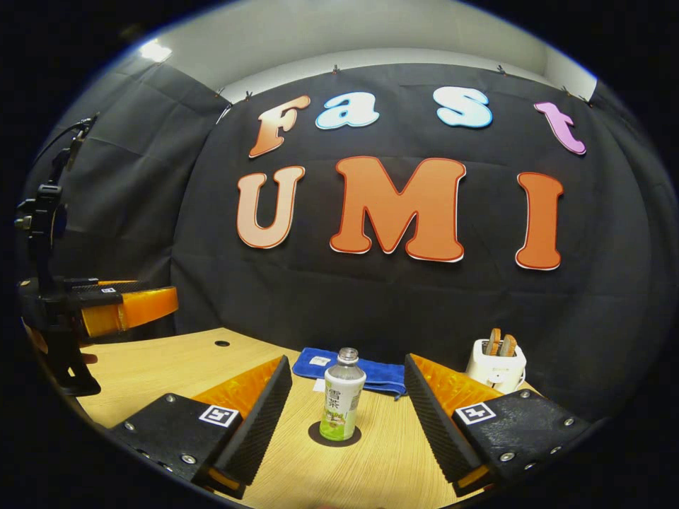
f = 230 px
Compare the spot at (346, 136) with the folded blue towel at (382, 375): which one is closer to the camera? folded blue towel at (382, 375)
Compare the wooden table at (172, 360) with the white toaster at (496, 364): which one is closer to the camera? white toaster
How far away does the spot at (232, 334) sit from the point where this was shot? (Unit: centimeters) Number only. 71.8
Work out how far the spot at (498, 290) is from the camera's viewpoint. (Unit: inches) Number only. 18.4
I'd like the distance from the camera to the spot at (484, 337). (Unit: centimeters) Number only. 47.6
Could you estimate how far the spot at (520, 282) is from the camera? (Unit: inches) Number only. 17.4
